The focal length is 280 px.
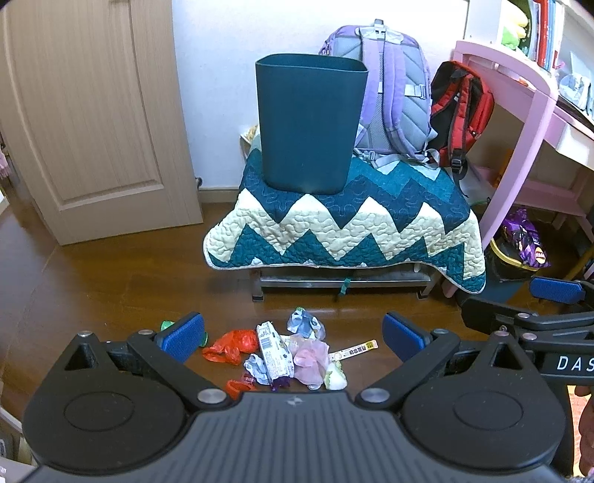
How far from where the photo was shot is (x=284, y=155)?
1.838 ft

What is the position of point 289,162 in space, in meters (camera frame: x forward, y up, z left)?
(0.570, 0.179, 0.011)

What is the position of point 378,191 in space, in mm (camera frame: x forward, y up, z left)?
(651, 136, -203)

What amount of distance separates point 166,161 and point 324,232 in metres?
0.639

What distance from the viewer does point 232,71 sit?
796mm

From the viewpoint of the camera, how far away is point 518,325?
9.8cm

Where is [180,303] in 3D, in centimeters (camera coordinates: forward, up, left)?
(85.6, -18.8, 38.0)

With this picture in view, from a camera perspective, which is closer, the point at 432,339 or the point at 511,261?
the point at 432,339

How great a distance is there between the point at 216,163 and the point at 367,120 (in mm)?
632

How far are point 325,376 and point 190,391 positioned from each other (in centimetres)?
69.0

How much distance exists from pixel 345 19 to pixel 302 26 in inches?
5.64

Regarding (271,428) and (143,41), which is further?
(143,41)

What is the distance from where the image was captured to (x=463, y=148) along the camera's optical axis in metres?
0.668

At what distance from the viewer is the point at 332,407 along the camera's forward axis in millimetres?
56

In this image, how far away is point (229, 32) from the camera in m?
0.690

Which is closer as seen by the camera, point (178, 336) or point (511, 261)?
point (178, 336)

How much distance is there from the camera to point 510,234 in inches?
25.46

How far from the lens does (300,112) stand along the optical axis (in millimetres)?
479

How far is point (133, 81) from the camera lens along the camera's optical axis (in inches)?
25.13

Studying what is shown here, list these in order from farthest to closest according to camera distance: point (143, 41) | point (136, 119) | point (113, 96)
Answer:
point (136, 119) > point (113, 96) > point (143, 41)

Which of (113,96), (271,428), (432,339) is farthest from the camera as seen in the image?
(113,96)

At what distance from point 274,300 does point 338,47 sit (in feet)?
2.660

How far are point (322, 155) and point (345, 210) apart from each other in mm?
129
